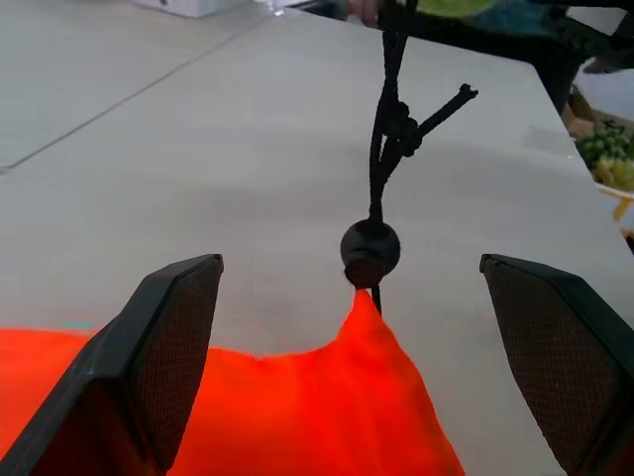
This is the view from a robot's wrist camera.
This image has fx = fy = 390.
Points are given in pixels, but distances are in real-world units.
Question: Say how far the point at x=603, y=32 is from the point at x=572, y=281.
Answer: 117 millimetres.

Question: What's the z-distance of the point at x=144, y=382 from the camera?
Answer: 60 millimetres.

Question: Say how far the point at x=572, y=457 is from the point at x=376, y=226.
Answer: 74 millimetres.

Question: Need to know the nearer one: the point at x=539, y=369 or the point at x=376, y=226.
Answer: The point at x=539, y=369.

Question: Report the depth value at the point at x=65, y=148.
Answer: 254 millimetres.

